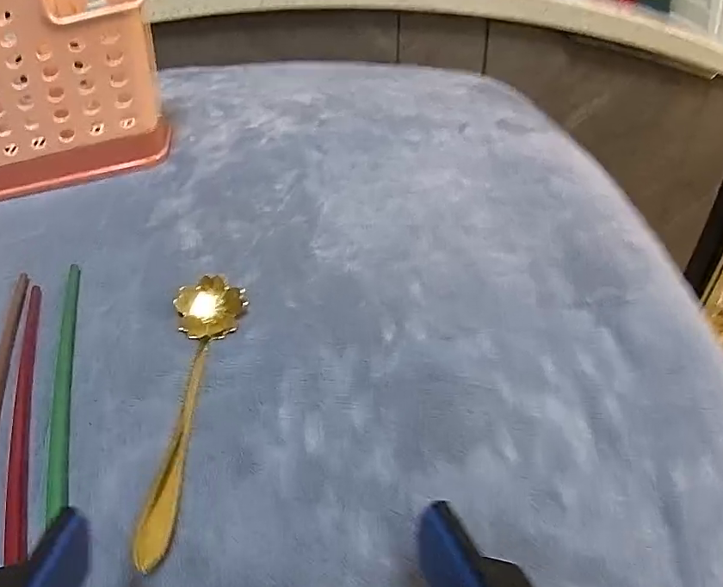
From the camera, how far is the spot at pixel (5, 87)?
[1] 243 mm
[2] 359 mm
[1]
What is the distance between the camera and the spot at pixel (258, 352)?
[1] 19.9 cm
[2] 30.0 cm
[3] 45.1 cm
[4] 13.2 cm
[1]
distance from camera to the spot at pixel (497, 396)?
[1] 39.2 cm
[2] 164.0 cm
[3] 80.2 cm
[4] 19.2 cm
[4]
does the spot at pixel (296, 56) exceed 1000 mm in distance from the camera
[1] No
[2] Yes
[1]
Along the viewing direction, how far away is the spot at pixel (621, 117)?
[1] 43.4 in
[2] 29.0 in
[2]
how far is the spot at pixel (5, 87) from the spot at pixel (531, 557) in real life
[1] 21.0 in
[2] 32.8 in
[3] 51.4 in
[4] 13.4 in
[4]
